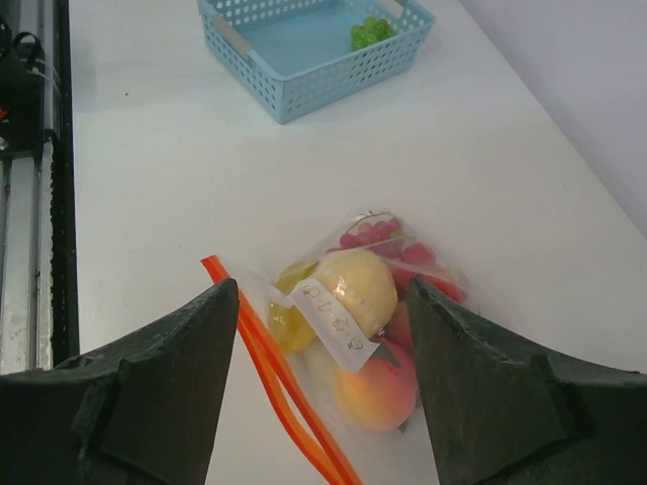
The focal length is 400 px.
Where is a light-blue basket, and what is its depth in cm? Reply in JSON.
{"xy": [286, 47], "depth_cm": 61.3}
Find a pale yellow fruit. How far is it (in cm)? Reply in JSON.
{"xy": [358, 278], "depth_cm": 31.7}
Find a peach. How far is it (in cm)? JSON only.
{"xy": [376, 398], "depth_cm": 31.3}
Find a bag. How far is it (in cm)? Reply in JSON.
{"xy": [325, 328], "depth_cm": 29.4}
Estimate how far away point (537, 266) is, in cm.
48.7
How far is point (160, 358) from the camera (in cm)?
7.8
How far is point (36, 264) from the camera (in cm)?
39.3
